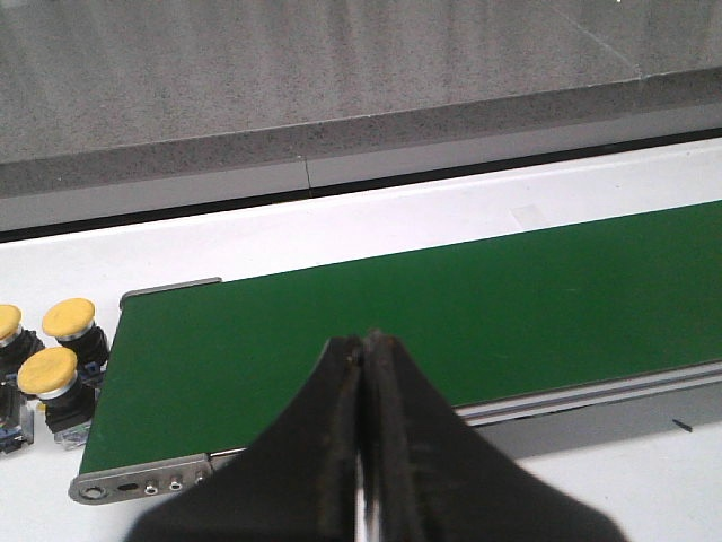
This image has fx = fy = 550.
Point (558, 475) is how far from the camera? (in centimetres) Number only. 36.9
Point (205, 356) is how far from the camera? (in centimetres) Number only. 38.3
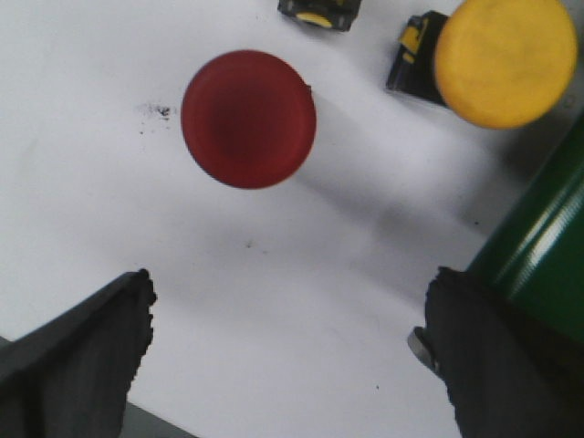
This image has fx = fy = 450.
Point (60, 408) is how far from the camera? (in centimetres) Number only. 7.2
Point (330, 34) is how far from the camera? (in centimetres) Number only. 19.2
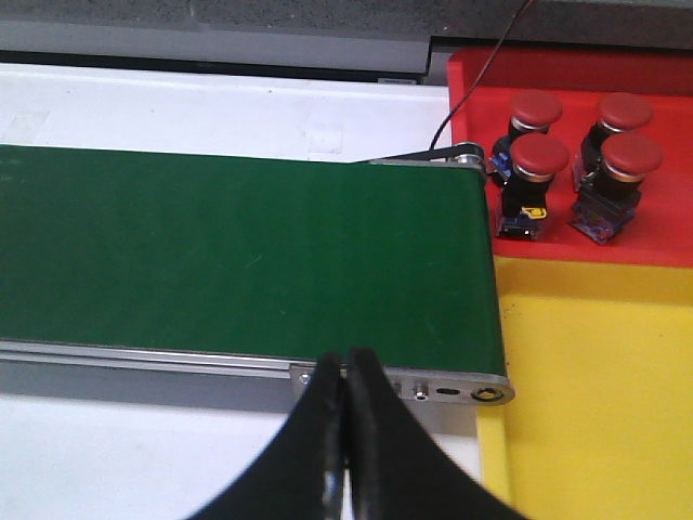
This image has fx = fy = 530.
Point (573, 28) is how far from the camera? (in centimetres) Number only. 46.3
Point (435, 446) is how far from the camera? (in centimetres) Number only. 7.6
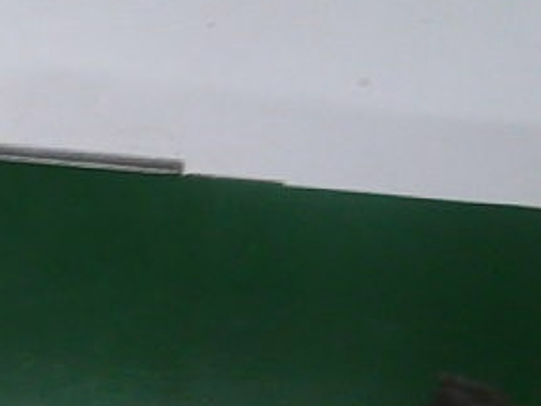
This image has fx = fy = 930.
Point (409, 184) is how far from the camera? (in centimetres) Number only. 38.4
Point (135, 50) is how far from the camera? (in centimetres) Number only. 39.1
